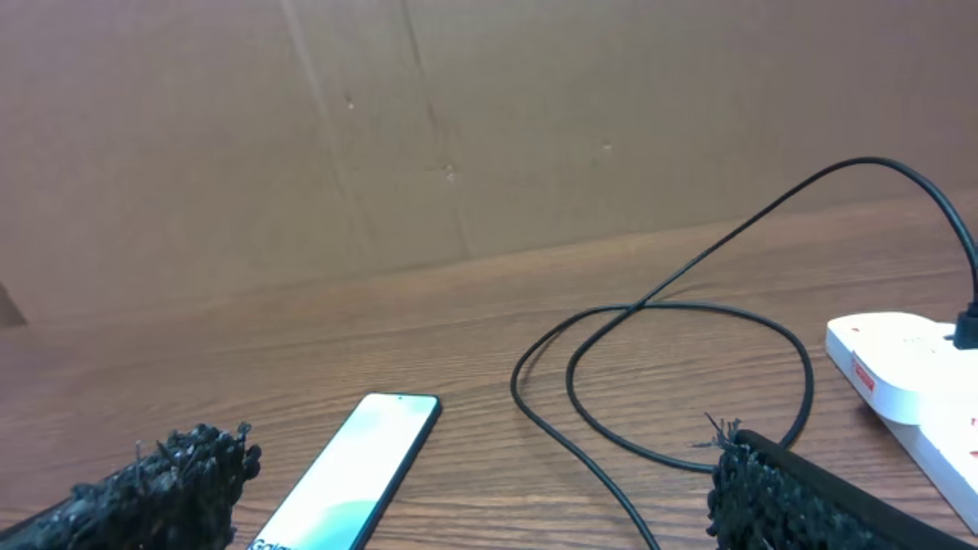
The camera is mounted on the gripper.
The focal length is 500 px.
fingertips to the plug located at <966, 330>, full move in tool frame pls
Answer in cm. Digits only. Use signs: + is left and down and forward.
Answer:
-24.4, 6.0, 14.6
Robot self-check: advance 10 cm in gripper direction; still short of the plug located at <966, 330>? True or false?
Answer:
true
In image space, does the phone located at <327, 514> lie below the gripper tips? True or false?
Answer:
true
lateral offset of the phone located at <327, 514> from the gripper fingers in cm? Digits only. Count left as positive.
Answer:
10.3
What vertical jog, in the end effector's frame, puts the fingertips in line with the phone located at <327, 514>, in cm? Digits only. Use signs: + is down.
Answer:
20.5
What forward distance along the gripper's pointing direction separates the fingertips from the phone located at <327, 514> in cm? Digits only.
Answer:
15.5
